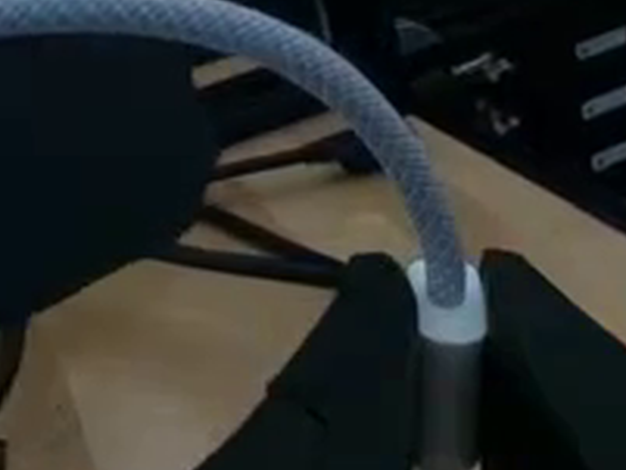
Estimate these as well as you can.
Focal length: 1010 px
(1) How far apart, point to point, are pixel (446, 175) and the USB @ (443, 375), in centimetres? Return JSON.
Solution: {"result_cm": 47.2}
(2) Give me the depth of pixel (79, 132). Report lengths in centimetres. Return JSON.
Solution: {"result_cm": 15.4}
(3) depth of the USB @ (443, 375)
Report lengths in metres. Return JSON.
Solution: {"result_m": 0.091}
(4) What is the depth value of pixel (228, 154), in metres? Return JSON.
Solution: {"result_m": 0.634}
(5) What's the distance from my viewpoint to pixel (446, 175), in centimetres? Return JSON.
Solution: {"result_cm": 55.7}
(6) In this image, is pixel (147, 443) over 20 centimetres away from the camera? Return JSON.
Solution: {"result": true}
